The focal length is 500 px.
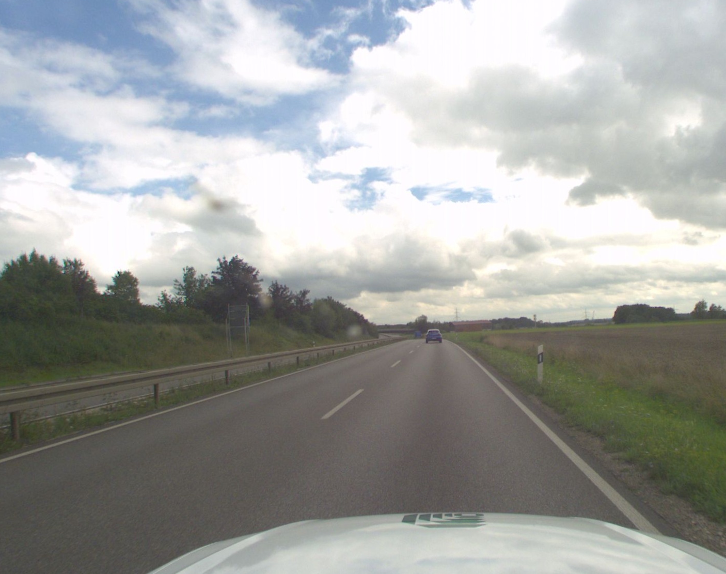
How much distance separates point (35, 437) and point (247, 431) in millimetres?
3430

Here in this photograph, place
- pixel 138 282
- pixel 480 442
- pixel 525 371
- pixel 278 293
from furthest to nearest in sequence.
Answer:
pixel 278 293
pixel 138 282
pixel 525 371
pixel 480 442

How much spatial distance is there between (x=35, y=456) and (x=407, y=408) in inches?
218

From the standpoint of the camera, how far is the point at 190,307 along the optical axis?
56449 millimetres

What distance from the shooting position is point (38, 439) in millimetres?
8598

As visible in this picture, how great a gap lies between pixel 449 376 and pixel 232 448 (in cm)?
965

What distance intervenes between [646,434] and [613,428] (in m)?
1.18

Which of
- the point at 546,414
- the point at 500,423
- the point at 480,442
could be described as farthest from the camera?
the point at 546,414

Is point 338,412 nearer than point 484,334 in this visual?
Yes

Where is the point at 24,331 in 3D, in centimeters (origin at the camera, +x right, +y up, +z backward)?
(-2138, -303, -3582)

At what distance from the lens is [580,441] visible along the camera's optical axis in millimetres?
6056

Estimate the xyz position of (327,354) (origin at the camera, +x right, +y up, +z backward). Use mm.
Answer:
(-2008, -4228, -32056)

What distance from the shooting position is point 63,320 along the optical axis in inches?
1598

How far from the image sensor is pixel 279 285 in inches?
3150

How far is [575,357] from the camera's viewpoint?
797 inches

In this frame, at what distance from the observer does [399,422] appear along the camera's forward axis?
792 centimetres

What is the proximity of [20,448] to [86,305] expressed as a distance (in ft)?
146

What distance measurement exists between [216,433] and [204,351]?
45378 millimetres

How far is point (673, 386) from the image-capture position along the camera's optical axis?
10573 millimetres

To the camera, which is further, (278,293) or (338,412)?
(278,293)

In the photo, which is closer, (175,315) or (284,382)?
(284,382)

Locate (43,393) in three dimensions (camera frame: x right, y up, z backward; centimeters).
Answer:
(-515, -176, -903)

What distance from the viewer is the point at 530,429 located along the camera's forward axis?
6.88m
